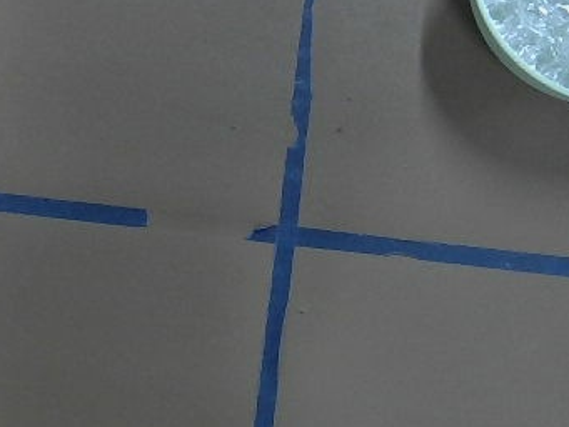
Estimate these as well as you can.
Input: In three-dimensional space, how far apart are point <182, 217> and point <496, 257>?
A) 161 millimeters
B) 229 millimeters
Output: A
Input: Please tell me the depth of point <451, 389> as seen from the camera.
A) 858 millimeters
B) 394 millimeters
Output: B
Input: how far away is point <182, 217> from the camera in this shot
A) 395 millimeters
B) 270 millimeters
Output: A
